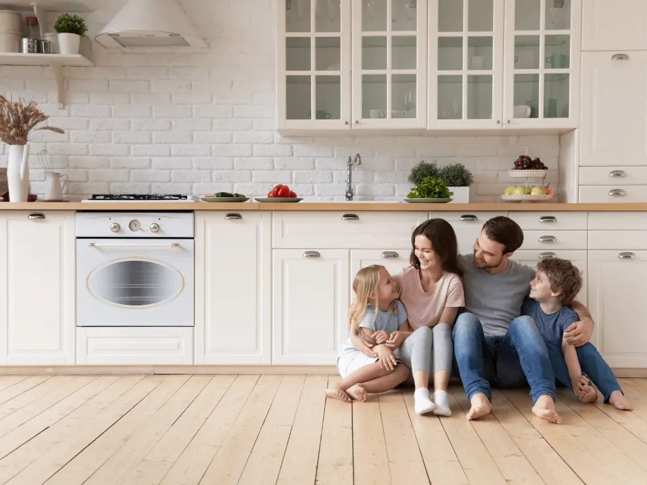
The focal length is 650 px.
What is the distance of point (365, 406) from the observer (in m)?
2.58

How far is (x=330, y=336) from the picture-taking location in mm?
3113

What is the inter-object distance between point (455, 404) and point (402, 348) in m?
0.31

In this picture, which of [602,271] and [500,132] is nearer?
[602,271]

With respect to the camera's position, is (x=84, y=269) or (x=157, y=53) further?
(x=157, y=53)

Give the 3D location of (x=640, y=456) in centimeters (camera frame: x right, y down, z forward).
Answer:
(99, 67, 200)

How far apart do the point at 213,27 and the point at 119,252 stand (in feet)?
4.89

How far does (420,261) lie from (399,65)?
4.11 feet

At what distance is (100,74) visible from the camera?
3.80 m

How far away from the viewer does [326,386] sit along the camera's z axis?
9.61 feet

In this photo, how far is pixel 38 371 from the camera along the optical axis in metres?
3.18

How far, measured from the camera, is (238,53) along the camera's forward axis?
3.78m

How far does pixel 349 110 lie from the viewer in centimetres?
349

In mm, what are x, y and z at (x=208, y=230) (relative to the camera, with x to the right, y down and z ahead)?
(-552, -57, 3128)

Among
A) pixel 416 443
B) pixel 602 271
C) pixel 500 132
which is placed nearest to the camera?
pixel 416 443

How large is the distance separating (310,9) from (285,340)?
1.77 meters

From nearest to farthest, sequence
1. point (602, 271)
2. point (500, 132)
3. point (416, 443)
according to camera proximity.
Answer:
point (416, 443), point (602, 271), point (500, 132)

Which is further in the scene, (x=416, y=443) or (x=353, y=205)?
(x=353, y=205)

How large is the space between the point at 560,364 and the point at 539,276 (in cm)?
38

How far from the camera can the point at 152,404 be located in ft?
8.65

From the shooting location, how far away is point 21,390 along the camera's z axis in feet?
9.47

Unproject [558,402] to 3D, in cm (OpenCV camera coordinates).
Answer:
(98, 66, 266)

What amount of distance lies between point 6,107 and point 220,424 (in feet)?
6.97
